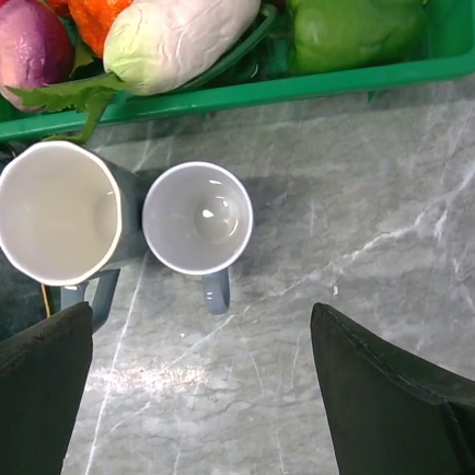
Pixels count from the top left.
### Turn this photo 90° to the right: does the mug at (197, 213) end up below or above the purple onion?
below

### Would 'it's to the left of the purple onion' be a correct hint for locating the mug in this photo?
no

